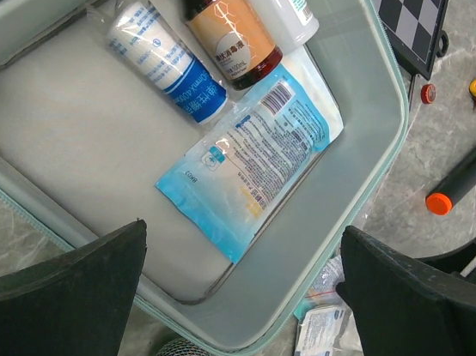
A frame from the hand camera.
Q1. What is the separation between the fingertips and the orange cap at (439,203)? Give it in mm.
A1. 411 mm, roughly.

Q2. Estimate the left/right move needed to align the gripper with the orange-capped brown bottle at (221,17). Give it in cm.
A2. My estimate is 1.9 cm to the left.

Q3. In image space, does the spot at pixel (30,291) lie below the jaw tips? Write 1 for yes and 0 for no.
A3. 1.

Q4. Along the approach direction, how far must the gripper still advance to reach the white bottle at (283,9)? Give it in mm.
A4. About 176 mm.

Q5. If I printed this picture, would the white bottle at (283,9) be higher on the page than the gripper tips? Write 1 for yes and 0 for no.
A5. 1.

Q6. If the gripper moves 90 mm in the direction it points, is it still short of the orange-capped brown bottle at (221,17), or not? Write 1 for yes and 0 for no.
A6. 1

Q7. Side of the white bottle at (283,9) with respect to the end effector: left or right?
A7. right

